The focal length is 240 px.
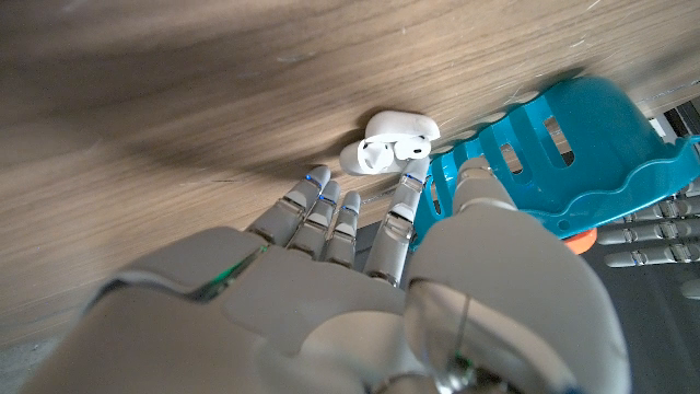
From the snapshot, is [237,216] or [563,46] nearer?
[563,46]

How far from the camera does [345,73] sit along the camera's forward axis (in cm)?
9.0

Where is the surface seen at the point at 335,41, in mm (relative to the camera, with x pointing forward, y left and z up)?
(77, 6, 48)

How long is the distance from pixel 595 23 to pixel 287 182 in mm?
173

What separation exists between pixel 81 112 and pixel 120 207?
0.069 metres

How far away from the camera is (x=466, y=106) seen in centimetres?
14.3

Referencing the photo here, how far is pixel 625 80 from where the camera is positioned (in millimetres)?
184

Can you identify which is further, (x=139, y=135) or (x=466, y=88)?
(x=466, y=88)

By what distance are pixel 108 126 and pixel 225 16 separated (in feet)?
0.178

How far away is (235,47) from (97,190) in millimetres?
93

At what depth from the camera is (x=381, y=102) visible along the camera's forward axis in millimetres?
113

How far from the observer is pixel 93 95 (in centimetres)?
6.8

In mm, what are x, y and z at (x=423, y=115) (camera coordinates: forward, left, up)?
(128, -37, 44)

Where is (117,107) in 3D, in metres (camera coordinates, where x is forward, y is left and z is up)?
(0.074, 0.072, 0.027)

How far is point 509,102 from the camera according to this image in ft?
0.506

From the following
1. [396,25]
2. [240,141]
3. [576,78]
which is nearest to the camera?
[396,25]

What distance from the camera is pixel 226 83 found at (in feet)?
0.256

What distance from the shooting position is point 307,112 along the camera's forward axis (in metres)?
0.103

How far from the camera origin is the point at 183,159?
0.105m

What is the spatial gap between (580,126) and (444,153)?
0.081 meters

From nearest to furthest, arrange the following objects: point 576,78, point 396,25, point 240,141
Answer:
point 396,25, point 240,141, point 576,78

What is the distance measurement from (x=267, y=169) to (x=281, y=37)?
0.075 metres

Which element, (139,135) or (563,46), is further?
(563,46)
